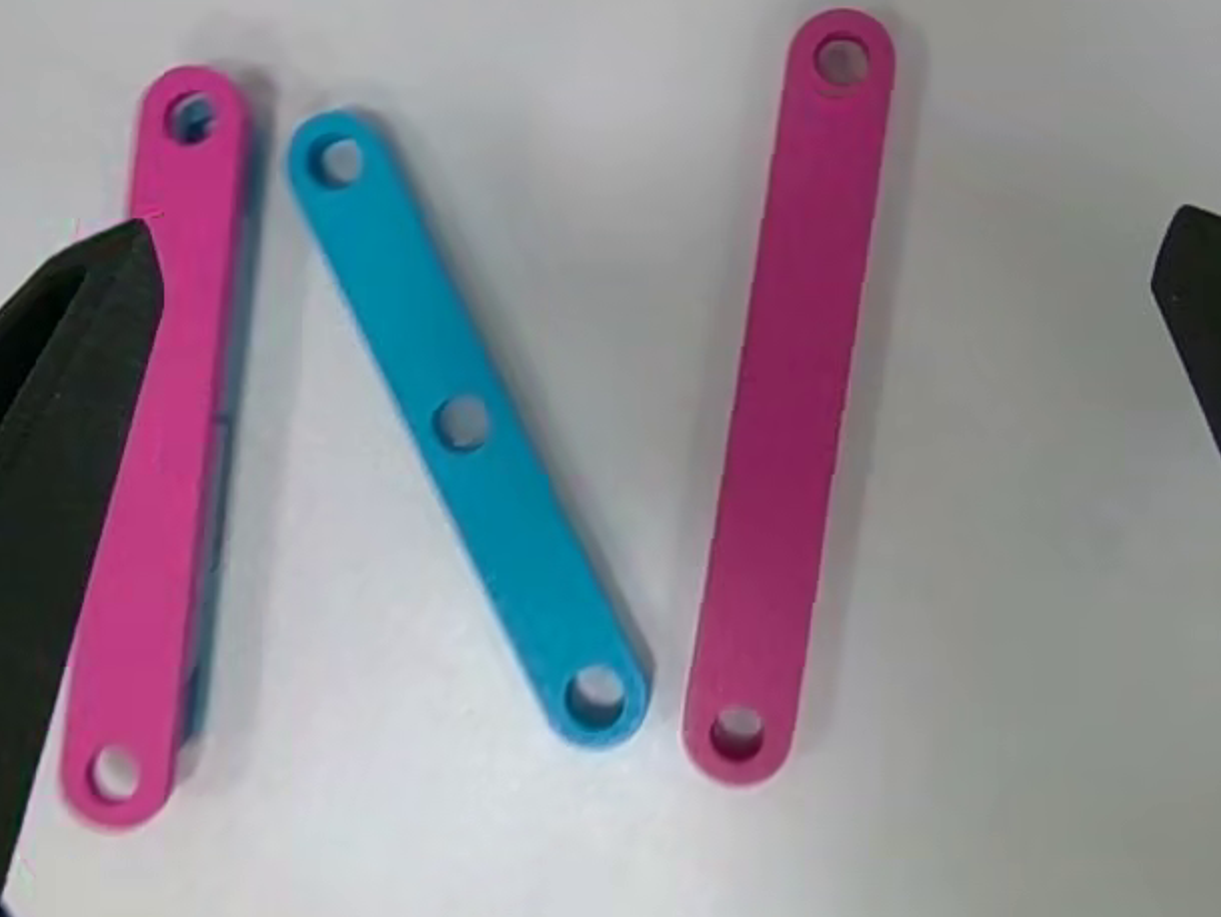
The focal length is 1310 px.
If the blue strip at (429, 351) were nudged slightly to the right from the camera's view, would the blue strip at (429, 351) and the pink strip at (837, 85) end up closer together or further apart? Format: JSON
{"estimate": "closer together"}

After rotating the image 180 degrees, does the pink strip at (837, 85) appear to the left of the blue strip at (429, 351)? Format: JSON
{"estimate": "yes"}

